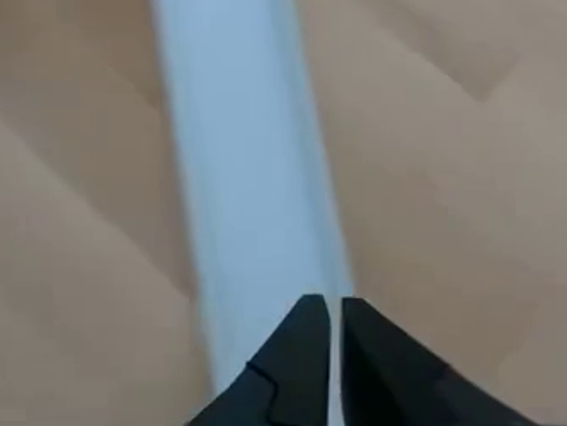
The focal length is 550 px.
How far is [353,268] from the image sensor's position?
8.04 inches

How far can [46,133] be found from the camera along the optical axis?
20.9cm

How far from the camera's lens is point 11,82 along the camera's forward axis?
21.3 cm

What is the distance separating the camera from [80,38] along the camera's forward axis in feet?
0.720

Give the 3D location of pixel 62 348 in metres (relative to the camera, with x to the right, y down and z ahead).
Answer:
(-0.078, 0.048, 0.191)

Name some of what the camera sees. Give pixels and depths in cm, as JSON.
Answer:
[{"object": "white cover strip", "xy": [239, 172], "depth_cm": 21.0}]

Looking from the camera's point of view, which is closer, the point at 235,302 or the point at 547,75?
the point at 235,302

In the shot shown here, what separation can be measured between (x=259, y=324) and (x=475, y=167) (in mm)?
103

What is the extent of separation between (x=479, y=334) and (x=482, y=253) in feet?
0.100

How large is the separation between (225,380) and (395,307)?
0.067 m

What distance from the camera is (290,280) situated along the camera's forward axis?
201 millimetres

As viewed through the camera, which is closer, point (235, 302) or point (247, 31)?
point (235, 302)

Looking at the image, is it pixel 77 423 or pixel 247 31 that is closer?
pixel 77 423

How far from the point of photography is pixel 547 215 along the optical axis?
214mm

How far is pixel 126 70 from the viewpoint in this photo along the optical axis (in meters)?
0.217

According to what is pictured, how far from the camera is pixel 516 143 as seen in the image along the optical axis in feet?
0.723

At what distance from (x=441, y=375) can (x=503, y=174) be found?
16.3cm

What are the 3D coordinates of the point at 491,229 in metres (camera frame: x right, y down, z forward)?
(0.079, 0.006, 0.211)
